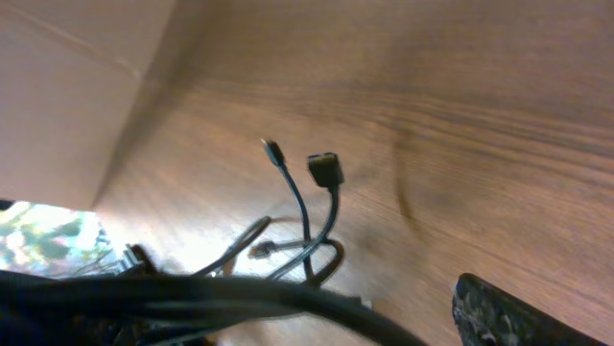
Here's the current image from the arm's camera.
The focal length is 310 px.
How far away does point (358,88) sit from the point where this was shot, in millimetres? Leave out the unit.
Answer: 344
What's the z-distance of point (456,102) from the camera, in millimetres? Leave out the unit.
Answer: 268
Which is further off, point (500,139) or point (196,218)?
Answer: point (196,218)
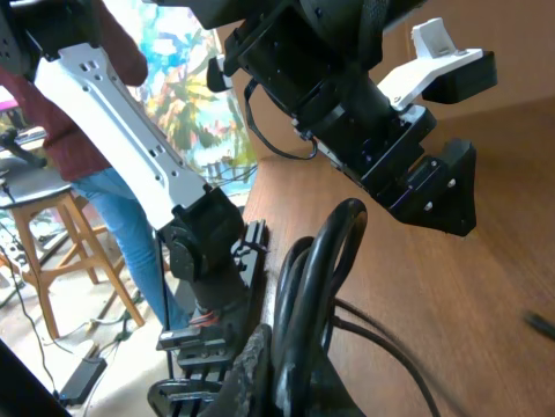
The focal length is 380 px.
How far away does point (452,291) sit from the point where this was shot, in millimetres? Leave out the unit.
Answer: 432
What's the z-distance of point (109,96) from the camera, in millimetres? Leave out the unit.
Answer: 377
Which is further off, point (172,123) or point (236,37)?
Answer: point (172,123)
